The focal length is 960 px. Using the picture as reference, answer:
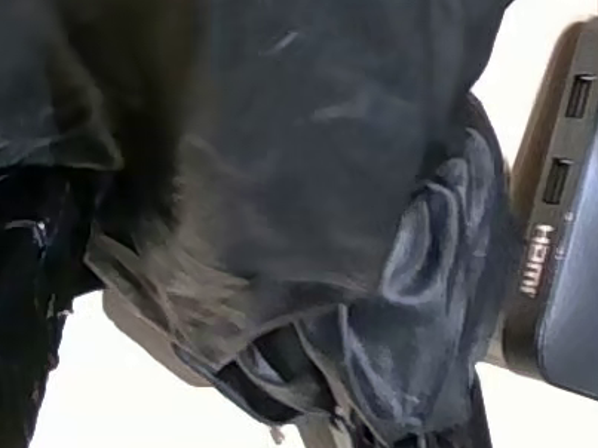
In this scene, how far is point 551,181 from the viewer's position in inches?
11.00

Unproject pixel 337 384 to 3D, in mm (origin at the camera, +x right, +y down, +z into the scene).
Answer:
(7, 28, 168)

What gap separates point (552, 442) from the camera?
1.085ft

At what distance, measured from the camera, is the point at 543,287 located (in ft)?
0.887

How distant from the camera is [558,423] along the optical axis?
33.1 centimetres

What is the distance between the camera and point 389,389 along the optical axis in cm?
16.8

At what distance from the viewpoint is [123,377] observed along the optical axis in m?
0.200

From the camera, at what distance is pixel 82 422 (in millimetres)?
196

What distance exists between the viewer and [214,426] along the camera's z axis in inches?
8.67

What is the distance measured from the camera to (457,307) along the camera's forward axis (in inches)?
6.78
